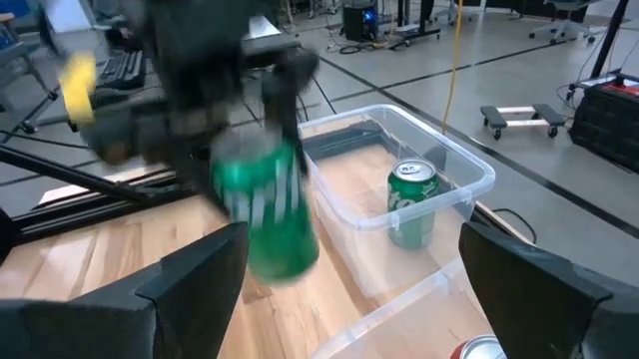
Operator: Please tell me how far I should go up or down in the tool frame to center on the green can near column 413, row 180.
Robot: down 3.4 inches
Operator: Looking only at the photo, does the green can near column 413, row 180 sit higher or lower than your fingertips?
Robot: higher
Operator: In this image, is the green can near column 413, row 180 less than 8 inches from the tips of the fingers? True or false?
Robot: false
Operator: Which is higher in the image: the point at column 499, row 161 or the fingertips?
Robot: the point at column 499, row 161
